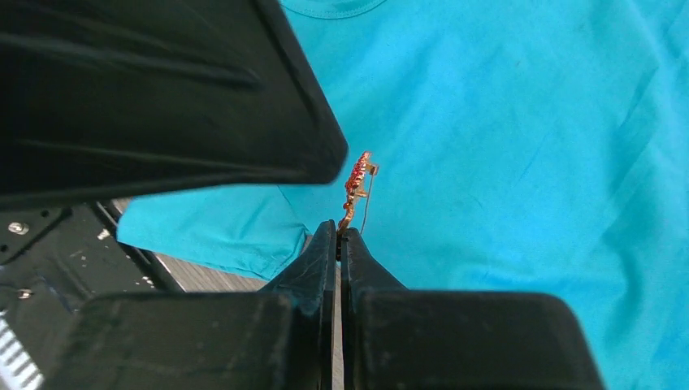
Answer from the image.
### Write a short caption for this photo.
Gripper holding a small red and gold ornament

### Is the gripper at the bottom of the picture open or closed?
It is closed, or nearly so, with its fingertips pinched around a small item.

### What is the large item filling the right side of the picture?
It is a piece of bright turquoise fabric that looks like a shirt.

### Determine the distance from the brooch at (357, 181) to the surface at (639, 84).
Around 0.303 metres, point to point.

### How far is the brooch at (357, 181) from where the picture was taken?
Approximately 0.141 metres.

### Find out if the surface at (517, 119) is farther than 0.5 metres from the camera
No.

